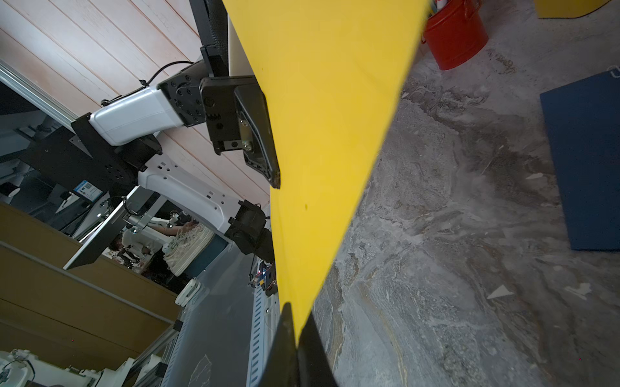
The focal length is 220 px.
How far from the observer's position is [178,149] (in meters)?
0.76

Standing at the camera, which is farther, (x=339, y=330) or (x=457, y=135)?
(x=457, y=135)

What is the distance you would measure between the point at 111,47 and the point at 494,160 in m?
0.92

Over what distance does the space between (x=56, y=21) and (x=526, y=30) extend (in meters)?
1.07

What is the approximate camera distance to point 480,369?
197mm

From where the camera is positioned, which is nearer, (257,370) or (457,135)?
(457,135)

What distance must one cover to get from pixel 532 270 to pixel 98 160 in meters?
0.59

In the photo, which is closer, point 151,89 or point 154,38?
point 151,89

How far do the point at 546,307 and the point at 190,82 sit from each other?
0.41 m

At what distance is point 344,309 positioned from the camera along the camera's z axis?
0.33 m

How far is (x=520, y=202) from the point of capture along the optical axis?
243 millimetres

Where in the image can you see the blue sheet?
(587,161)

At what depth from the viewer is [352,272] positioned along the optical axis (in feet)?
1.14

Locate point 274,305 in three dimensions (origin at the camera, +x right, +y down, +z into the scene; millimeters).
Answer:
(-50, 230, 462)

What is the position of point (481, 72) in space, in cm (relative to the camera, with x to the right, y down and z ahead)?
(31.4, -18.9, 36.9)

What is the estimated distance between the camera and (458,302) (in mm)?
233

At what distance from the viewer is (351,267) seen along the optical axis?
35.3 centimetres

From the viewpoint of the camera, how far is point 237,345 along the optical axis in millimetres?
466
